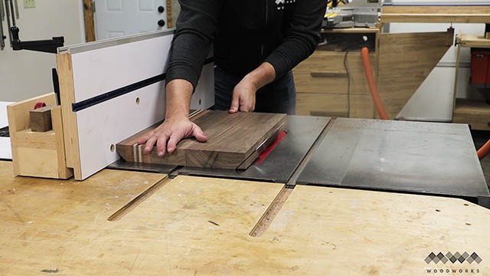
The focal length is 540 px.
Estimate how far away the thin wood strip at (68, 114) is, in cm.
112.9
